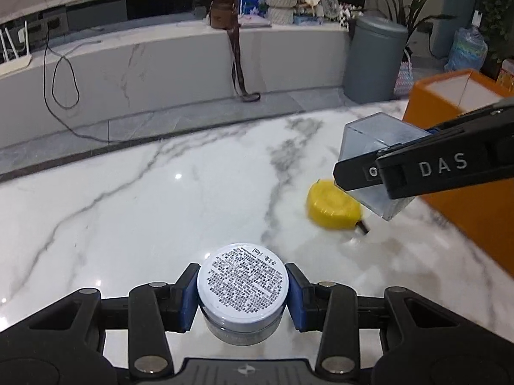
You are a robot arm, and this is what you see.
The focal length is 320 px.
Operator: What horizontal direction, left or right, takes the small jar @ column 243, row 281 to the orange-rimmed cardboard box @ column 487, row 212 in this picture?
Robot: right
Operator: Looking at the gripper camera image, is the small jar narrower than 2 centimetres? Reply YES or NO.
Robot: NO.
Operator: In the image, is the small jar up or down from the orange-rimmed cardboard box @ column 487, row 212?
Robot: down
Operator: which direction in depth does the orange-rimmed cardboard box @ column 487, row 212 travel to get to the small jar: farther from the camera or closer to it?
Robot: closer
